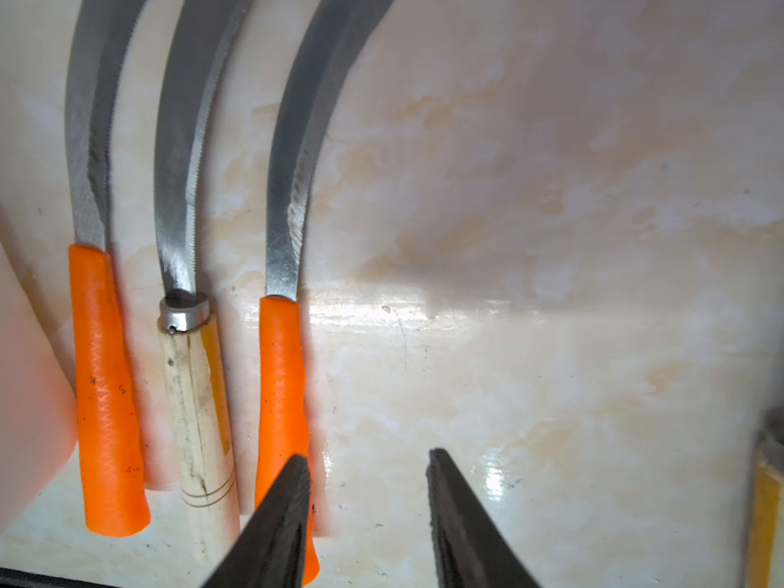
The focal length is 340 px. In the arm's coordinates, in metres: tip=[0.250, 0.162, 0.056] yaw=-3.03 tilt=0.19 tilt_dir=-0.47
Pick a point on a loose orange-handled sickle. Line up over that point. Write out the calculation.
Loose orange-handled sickle: pixel (280, 387)
Where the gripper would land: (390, 366)
Error right in the picture ≈ -0.044 m
Error up in the picture ≈ -0.006 m
Picture right, in the arm's axes = (cos(yaw), sin(yaw)) = (cos(-3.03), sin(-3.03)) = (-0.994, -0.111)
Picture up, in the arm's axes = (-sin(yaw), cos(yaw)) = (0.111, -0.994)
Move = error right × picture right + error up × picture up = -0.044 × (-0.994, -0.111) + (-0.006) × (0.111, -0.994) = (0.043, 0.011) m
Target = tip + move = (0.250, 0.162) + (0.043, 0.011) = (0.293, 0.173) m
Length of the move = √(0.043² + 0.011²) = 0.044 m
Lined up before the move (within 0.02 m)? 0.044 ≥ 0.02, so no
